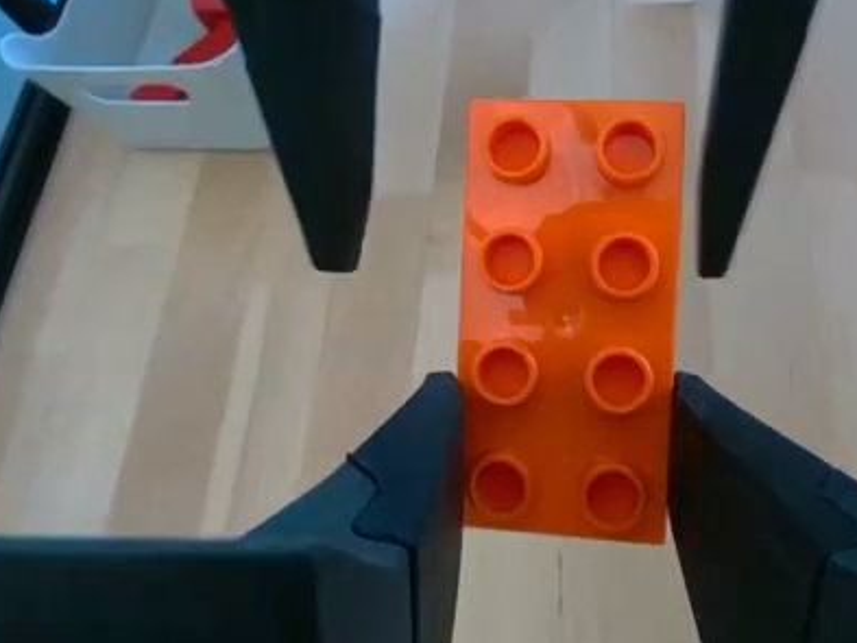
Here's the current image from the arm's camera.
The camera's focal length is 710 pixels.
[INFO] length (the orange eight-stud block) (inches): 3
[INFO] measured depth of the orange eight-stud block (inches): 4
